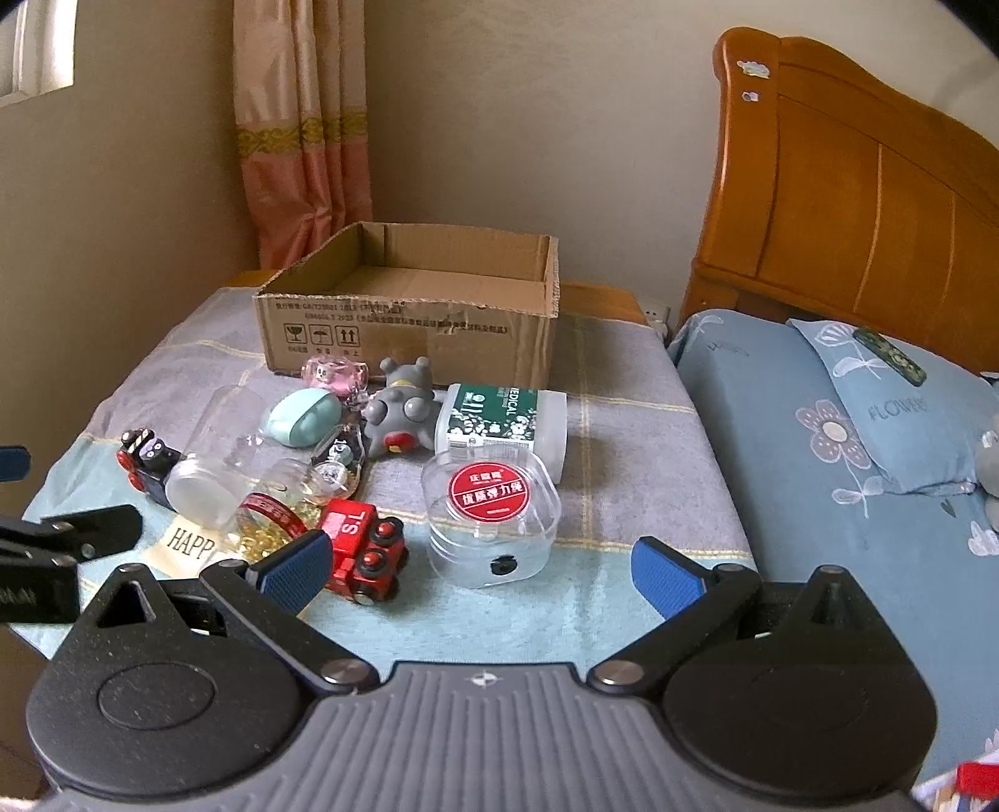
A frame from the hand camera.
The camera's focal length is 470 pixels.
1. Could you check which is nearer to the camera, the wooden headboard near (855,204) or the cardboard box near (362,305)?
The cardboard box
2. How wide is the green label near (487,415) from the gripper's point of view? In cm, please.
~5.6 cm
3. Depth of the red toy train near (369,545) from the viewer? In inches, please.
~9.4 in
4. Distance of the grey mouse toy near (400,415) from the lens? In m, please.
~0.311 m
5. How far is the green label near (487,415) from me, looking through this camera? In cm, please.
~30.1 cm
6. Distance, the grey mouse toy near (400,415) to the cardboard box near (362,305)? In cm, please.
~10.0 cm
